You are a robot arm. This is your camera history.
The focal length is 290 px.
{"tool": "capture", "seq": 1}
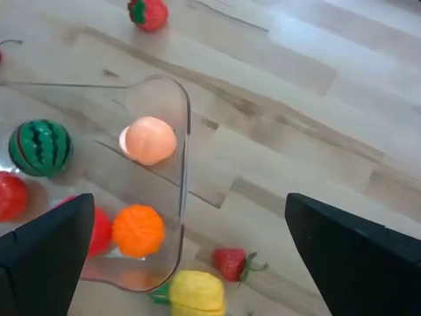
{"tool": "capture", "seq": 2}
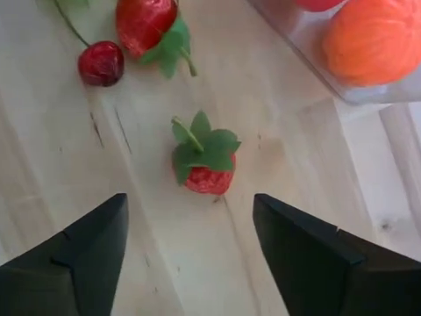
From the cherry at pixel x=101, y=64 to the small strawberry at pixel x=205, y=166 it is 6.7 cm.
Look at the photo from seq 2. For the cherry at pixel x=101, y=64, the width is 2.1 cm.
